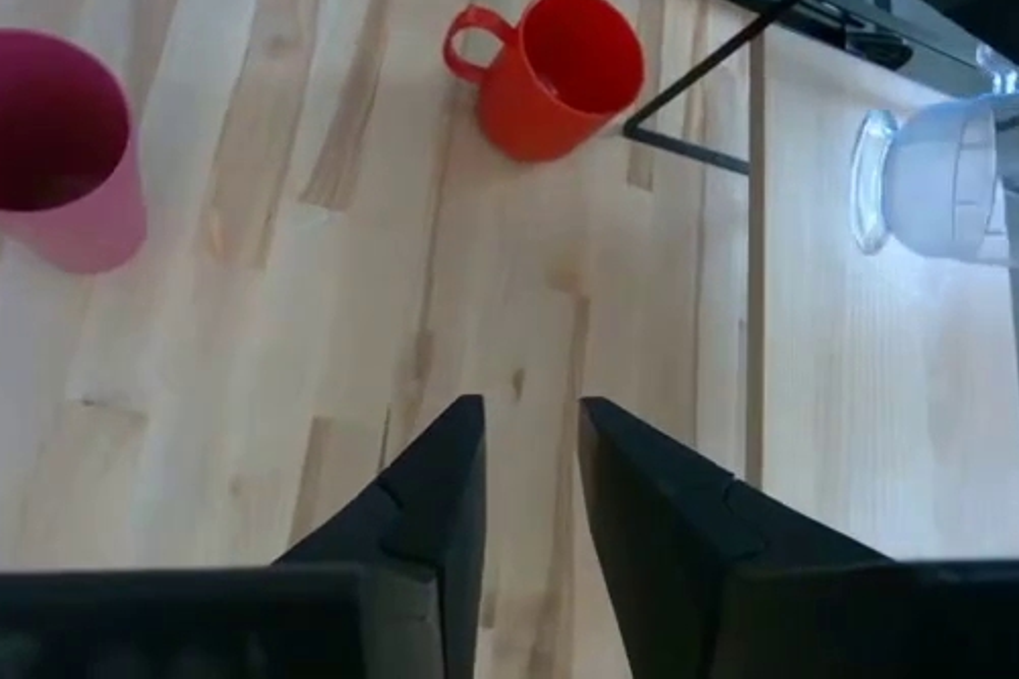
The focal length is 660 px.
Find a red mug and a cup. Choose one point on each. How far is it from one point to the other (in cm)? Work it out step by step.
Red mug: at (550, 120), depth ≈ 40.8 cm
Cup: at (15, 112), depth ≈ 29.7 cm
Difference in the image plane ≈ 25.4 cm
Depth difference = 40.8 − 29.7 = 11.1 cm
Straight-line distance = √(difference in the image plane² + depth difference²) = √(25.4² + 11.1²) = 27.7 cm
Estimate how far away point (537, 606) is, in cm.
42.1
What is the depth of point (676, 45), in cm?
55.3
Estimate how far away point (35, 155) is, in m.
0.332
